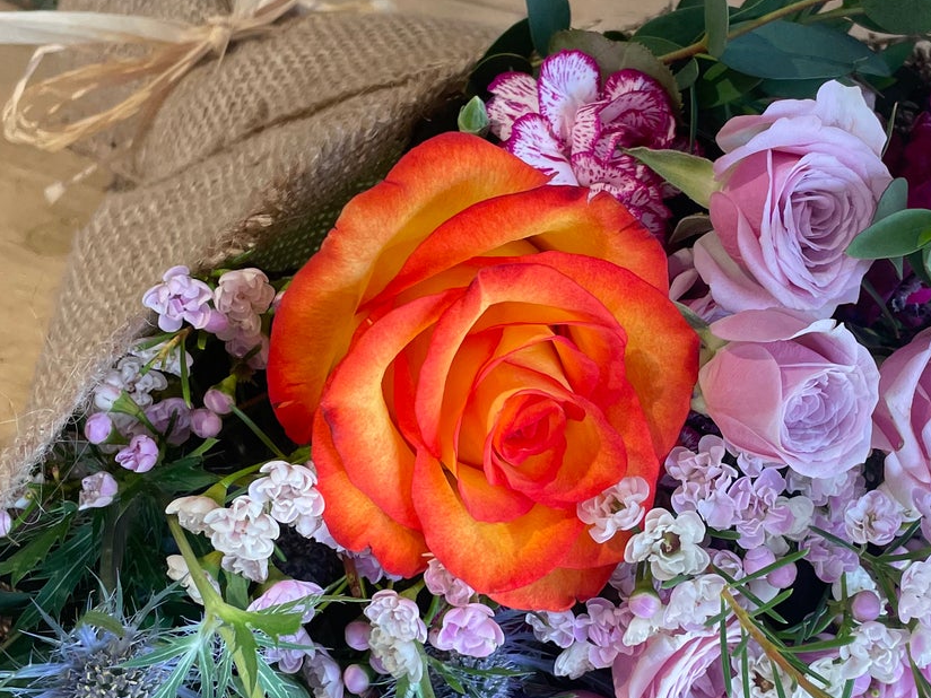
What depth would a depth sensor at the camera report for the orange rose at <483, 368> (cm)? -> The depth is 41.0 centimetres.
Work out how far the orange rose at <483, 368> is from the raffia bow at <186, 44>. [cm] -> 24.2 centimetres
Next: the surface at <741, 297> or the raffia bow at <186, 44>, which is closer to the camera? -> Should be the surface at <741, 297>.
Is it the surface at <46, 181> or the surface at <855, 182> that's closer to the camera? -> The nearer one is the surface at <855, 182>.
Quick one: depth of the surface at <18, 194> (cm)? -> Roughly 66.9 centimetres from the viewpoint.
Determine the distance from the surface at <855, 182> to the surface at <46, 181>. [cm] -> Roughly 35.0 centimetres.
